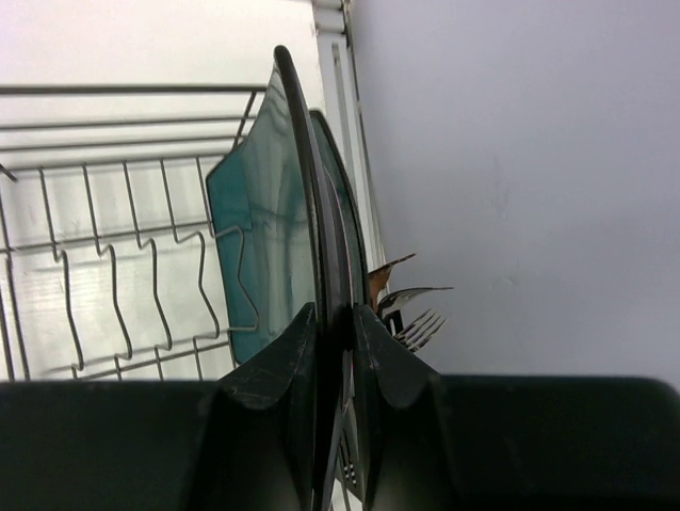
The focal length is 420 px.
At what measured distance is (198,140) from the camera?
39.2 centimetres

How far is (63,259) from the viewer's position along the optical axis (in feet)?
1.114

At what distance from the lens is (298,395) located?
73 mm

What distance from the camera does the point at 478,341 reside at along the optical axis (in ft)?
1.232

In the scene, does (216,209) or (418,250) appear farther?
(418,250)

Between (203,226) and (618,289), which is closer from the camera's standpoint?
(618,289)

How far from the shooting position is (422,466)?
0.042 meters

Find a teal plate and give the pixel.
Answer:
(260, 223)

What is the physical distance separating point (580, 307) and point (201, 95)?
1.199 feet

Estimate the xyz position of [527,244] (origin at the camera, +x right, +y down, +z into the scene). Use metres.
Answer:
(0.141, -0.008, 0.316)

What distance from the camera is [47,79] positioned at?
1.135 feet

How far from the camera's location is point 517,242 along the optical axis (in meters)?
0.324

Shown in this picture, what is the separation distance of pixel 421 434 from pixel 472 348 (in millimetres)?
367

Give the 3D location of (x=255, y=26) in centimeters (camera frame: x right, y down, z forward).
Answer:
(-8.6, -23.4, 42.3)

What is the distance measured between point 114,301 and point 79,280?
32 mm

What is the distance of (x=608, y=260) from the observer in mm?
259

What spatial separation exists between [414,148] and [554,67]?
0.168m

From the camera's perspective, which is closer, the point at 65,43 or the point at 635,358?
the point at 635,358
